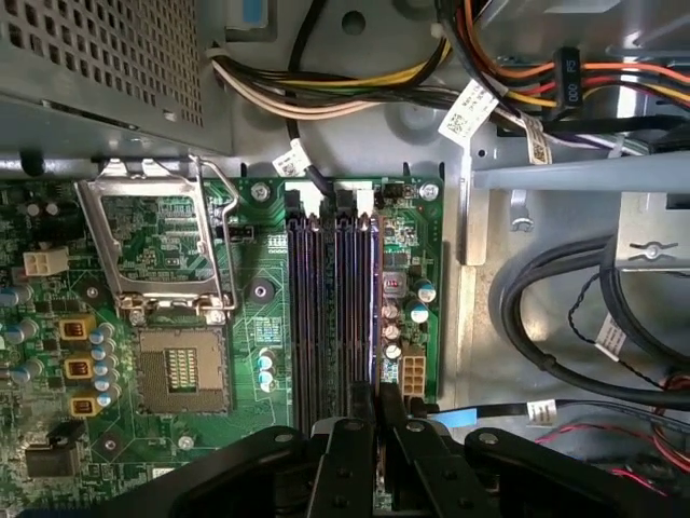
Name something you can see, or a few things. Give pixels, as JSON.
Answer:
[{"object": "cables", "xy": [466, 112]}]

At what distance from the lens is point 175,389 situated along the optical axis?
0.197 m

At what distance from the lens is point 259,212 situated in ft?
0.601

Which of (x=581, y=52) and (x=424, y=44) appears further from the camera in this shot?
(x=424, y=44)

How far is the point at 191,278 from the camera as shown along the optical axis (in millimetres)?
188

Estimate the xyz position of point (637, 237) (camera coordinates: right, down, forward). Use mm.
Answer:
(101, -9, 146)

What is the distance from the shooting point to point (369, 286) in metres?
0.175

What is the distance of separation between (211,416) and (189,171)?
11.5 cm

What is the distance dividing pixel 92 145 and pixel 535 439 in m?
0.234

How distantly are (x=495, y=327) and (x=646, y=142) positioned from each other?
0.103 metres

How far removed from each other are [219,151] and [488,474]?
0.143 meters

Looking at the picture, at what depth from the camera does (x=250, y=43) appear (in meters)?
0.179

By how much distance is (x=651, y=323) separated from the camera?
20.8 centimetres

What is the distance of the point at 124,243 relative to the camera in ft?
0.605

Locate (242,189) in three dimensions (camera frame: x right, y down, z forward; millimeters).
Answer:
(-44, -32, 181)

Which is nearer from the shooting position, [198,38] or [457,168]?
[198,38]

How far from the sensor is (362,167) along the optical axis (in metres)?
0.190
